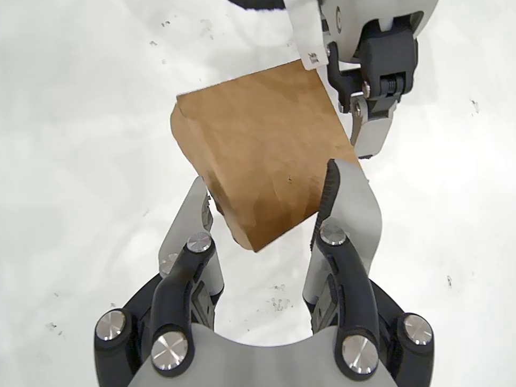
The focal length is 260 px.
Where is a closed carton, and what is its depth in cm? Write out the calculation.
Location: (259, 136)
Opposite edges: (230, 80), (311, 215)
Size in the image = sqrt((311 - 230)**2 + (215 - 80)**2) = 157 px
Physical size ~ 7.8 cm
Depth = focal length * physical size / size in the image = 260 * 7.8 / 157 = 12.9 cm
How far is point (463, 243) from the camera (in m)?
0.24
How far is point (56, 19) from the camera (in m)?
0.21
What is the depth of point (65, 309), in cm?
20.5
